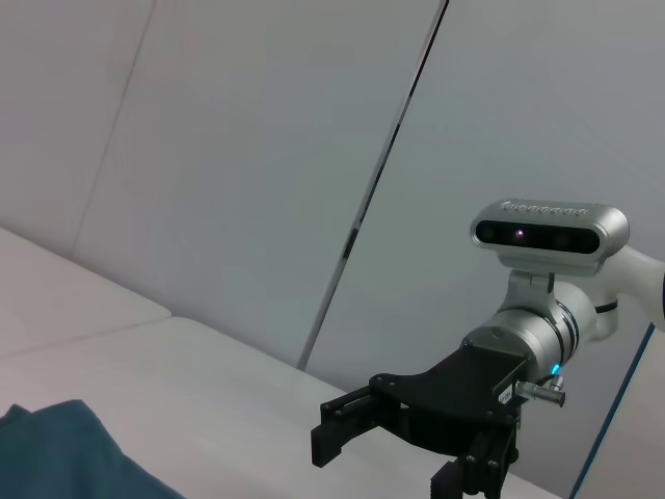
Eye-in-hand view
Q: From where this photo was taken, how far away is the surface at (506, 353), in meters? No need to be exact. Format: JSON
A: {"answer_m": 0.40}
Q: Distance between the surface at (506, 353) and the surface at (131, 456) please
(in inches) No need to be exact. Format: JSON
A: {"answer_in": 11}
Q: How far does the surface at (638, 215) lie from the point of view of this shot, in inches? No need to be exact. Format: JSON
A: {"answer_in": 28}
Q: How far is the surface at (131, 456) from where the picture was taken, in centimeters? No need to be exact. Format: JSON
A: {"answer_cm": 49}
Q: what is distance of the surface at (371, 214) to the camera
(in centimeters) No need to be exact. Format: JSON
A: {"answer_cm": 80}
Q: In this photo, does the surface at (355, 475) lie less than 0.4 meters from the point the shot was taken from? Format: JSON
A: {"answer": false}
